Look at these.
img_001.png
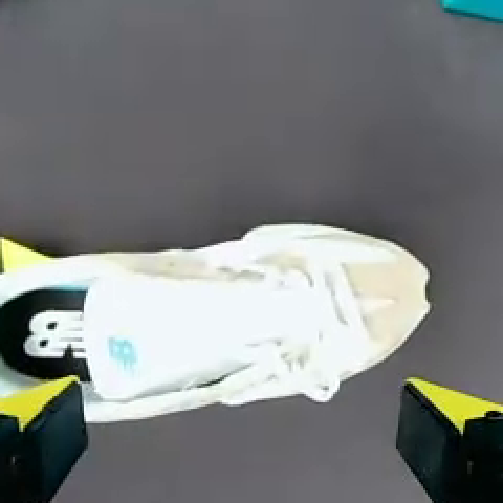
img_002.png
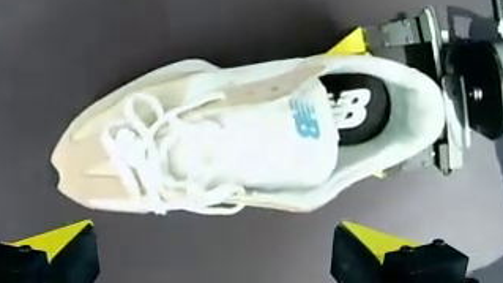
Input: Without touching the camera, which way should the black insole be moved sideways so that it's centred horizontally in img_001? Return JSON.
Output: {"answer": "right"}
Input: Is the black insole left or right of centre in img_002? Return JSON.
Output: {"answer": "right"}
